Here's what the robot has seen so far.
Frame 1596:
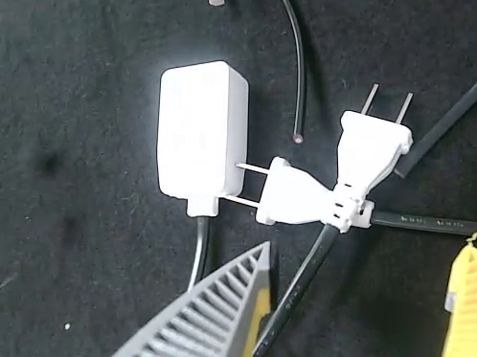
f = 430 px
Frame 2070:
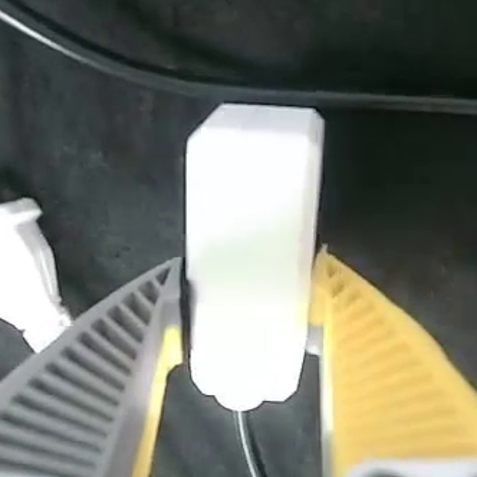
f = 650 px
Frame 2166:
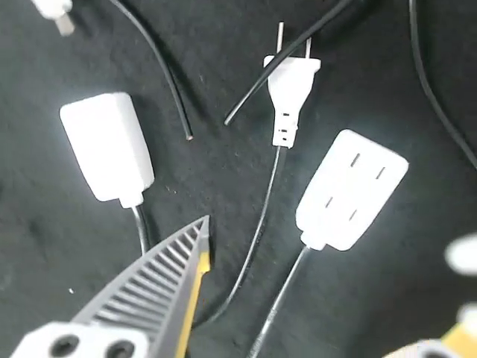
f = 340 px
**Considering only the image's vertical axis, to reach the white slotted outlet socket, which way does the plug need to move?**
Down.

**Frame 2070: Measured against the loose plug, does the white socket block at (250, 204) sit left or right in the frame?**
Right.

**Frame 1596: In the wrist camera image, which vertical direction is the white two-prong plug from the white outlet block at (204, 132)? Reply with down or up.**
Down.

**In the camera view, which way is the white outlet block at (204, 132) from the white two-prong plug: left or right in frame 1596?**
Left.

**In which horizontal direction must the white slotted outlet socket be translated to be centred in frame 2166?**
Left.

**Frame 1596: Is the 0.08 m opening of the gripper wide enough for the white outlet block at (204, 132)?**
Yes.

